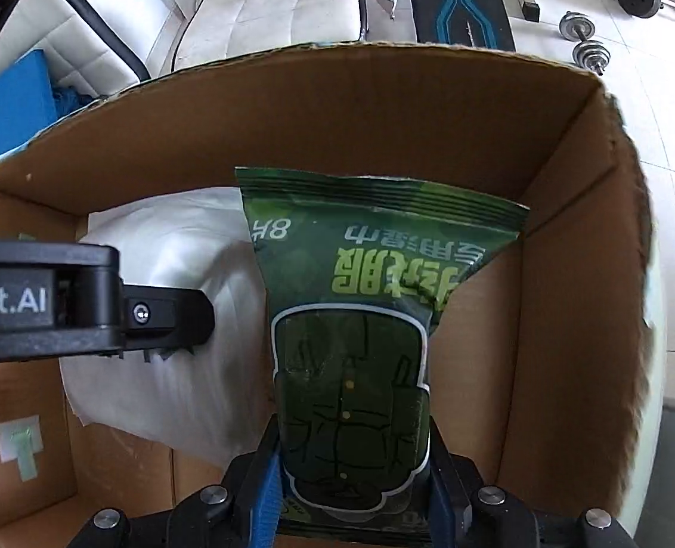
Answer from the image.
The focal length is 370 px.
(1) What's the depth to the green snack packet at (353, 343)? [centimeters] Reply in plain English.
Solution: Estimated at 8.0 cm.
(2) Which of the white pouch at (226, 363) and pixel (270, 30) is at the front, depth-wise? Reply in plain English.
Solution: That's the white pouch at (226, 363).
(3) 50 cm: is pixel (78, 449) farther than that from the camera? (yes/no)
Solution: no
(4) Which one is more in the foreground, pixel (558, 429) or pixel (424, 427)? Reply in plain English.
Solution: It looks like pixel (424, 427) is nearer.
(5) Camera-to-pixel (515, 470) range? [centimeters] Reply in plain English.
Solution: 14.0 cm or so.
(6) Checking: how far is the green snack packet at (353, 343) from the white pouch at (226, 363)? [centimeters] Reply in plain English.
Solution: It's about 7.6 cm.
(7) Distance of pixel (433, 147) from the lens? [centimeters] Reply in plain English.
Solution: 13.7 cm.
